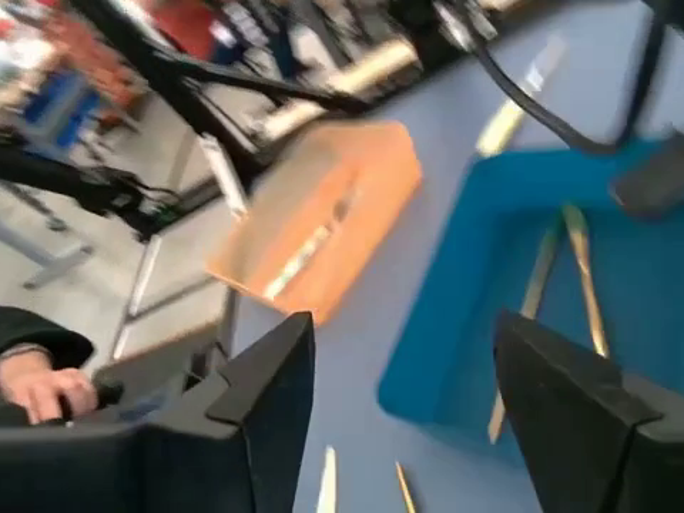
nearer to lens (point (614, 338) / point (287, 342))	Point (287, 342)
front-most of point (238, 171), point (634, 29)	Point (634, 29)
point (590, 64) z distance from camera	510 mm
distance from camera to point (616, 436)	63 mm
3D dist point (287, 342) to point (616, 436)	53 mm
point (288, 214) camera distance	655 mm
